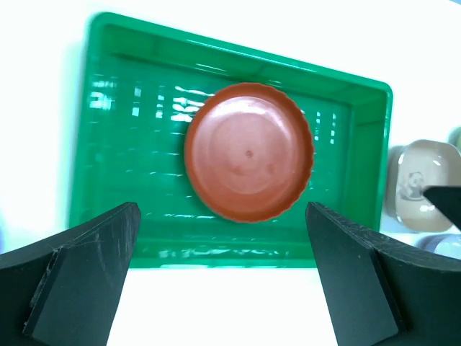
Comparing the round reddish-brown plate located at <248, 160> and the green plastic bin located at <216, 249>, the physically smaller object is the round reddish-brown plate.
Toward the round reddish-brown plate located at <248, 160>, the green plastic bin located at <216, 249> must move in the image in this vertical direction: up.
